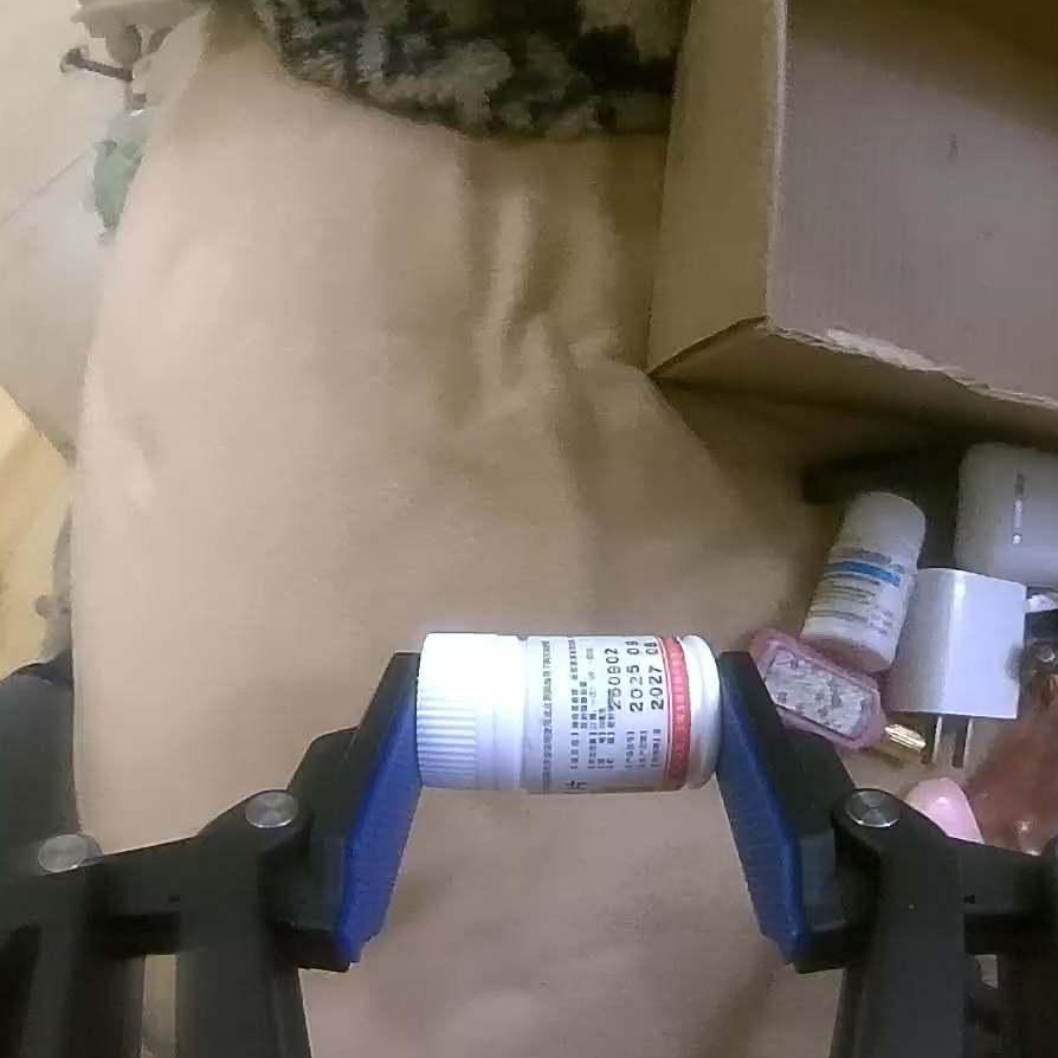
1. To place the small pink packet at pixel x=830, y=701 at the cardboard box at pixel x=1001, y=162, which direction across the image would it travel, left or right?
right
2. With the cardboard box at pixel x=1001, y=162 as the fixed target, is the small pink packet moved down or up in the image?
up
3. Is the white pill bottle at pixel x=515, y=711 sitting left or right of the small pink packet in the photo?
left
